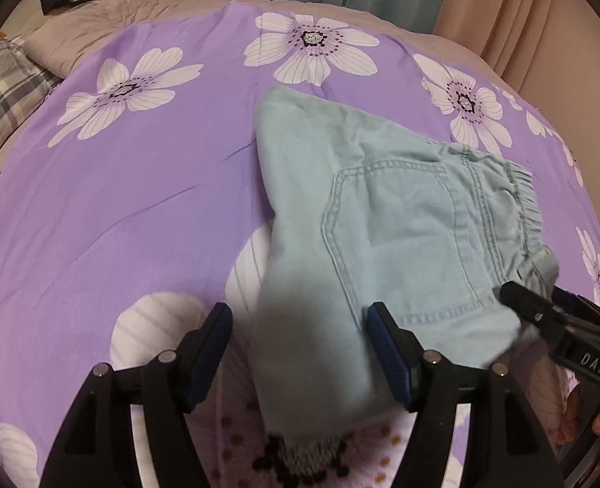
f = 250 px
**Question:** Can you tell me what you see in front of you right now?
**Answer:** A folded pale blue denim garment lies on a purple sheet printed with white flowers, with my black gripper fingers in the foreground.

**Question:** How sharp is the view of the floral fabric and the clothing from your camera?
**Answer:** Fairly clear, slightly soft

**Question:** Quick one: depth of the purple flowered bedspread at <119, 189>?
**Answer:** roughly 15.5 centimeters

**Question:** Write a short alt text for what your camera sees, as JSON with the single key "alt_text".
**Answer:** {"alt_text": "Folded light blue denim garment on a purple floral bedspread, with black gripper fingers in front"}

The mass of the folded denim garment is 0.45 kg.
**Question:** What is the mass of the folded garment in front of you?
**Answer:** The folded denim garment has a mass of 0.45 kg.

**Question:** Say which is nearer to the lens: the light blue denim pants at <382, 223> or the spot at pixel <391, 115>.
**Answer:** the light blue denim pants at <382, 223>

